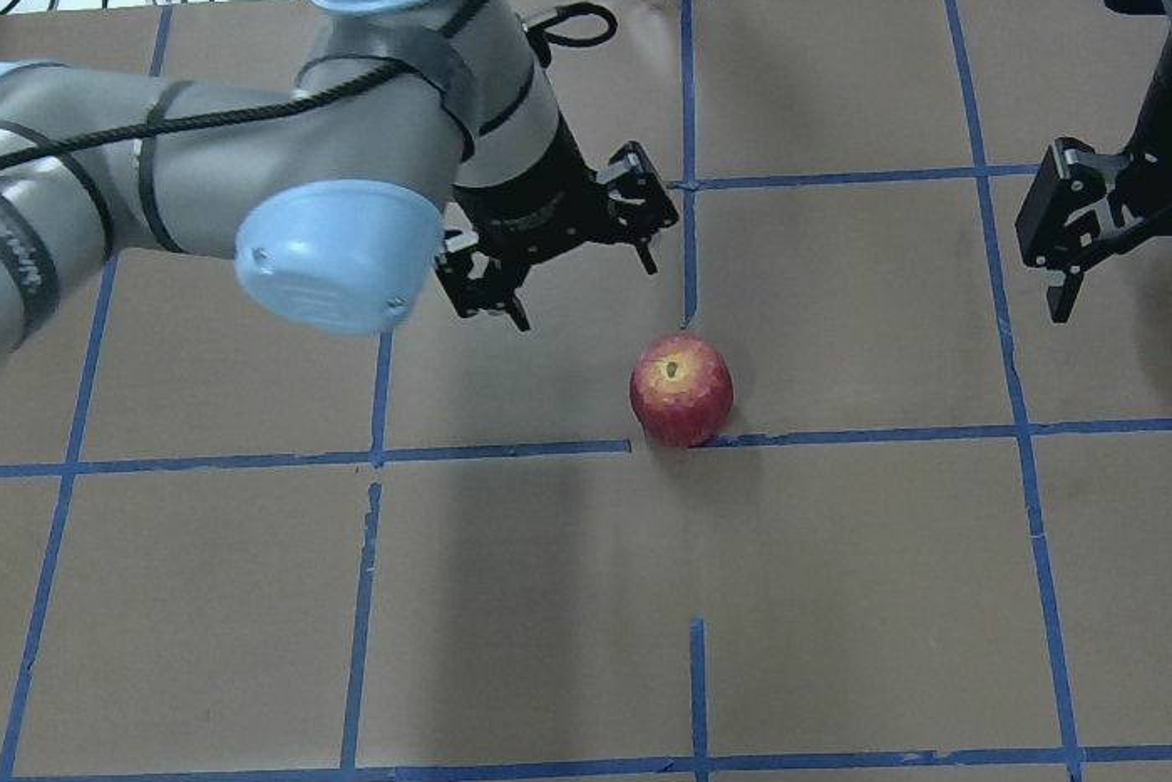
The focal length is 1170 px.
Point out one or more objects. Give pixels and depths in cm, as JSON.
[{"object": "red yellow apple", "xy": [680, 384], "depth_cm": 83.0}]
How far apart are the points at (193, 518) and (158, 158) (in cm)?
45.8
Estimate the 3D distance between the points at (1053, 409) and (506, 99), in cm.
49.9
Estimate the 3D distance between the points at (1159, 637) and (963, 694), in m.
0.142
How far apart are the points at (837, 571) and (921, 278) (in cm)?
25.9
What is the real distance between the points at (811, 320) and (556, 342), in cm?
20.2
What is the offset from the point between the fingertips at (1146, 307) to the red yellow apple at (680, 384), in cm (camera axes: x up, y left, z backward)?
-2.5, 23.9, -22.3
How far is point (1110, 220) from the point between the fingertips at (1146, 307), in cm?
7.4
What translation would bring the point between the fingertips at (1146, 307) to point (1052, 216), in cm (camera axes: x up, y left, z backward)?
3.3, 7.1, 6.7
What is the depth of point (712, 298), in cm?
93.9
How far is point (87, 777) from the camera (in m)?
0.803
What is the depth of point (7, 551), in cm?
87.6
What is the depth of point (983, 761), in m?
0.774
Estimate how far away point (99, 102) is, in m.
0.483
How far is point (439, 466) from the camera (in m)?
0.890
